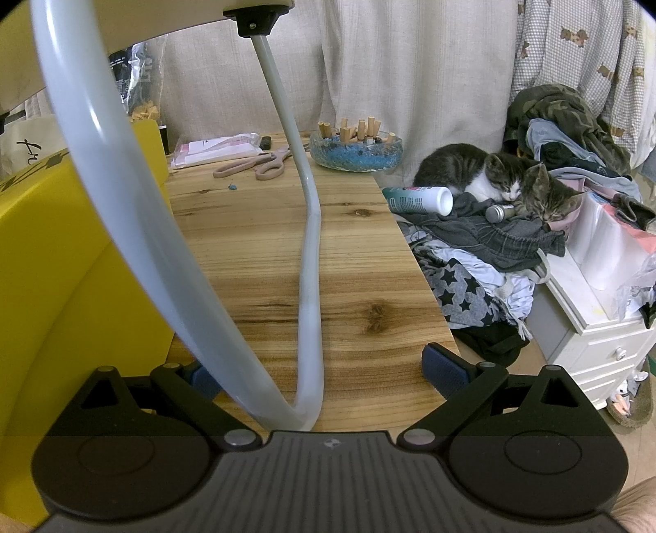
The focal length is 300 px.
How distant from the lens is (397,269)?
22.1 cm

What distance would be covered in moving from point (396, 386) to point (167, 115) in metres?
0.70

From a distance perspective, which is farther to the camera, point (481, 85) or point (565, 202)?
point (481, 85)

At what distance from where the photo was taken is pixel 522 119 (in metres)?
0.50

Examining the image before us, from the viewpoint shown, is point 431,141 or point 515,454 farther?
point 431,141

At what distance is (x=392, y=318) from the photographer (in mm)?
182

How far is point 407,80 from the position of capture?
48.3cm

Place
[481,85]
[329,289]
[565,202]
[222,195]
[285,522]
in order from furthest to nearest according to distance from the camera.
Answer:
[481,85] > [565,202] > [222,195] > [329,289] > [285,522]

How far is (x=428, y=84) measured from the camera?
49.5 cm

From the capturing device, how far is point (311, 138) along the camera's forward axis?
0.41m

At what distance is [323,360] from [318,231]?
12.2cm

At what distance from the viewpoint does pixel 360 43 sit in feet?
1.49

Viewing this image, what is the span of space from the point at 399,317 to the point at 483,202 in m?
0.40

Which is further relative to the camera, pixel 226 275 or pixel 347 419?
pixel 226 275

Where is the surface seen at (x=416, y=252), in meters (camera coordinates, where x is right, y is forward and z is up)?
(0.125, 0.425, 0.036)

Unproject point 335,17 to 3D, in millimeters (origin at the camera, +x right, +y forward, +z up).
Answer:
(11, 431, 507)

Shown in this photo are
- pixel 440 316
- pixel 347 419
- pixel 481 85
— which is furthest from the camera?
pixel 481 85

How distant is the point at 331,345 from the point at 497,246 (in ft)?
1.25

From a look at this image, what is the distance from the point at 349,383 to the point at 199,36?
682 mm

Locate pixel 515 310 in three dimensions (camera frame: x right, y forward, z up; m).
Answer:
(0.281, 0.399, -0.050)

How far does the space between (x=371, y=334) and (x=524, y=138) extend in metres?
0.62

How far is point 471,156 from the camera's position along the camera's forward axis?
1.646 ft

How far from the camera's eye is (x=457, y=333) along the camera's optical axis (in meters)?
0.38
